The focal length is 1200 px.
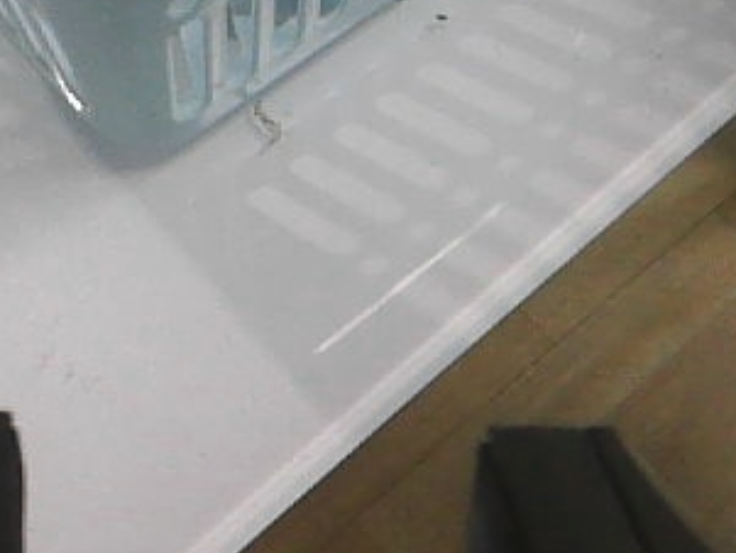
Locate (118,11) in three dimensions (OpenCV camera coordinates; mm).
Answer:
(-65, -70, 307)

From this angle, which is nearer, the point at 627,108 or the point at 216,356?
the point at 216,356

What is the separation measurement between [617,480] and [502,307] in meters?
0.282

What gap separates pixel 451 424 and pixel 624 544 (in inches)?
41.83

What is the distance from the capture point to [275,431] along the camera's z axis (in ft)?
1.203

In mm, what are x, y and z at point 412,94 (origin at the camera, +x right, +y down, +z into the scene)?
(15, -63, 416)

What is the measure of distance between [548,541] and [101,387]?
11.39 inches

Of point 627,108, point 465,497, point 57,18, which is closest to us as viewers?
point 57,18

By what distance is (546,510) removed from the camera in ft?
0.331

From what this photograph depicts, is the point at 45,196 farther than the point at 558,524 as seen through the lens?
Yes

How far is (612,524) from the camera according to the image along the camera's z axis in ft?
0.326

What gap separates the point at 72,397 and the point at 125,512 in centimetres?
4.0

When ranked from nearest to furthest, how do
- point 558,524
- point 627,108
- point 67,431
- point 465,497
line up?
point 558,524 → point 67,431 → point 627,108 → point 465,497

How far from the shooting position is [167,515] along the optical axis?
0.354m

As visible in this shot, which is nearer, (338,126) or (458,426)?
(338,126)

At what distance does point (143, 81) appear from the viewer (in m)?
0.347

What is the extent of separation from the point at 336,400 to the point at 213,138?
0.101 meters

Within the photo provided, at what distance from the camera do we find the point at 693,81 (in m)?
0.424

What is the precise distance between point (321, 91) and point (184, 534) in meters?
0.158

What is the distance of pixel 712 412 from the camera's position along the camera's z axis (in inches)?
45.66

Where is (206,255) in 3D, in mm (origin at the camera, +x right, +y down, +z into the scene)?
(-53, -7, 388)

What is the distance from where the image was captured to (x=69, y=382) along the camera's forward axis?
36.9 centimetres

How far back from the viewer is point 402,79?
1.372ft
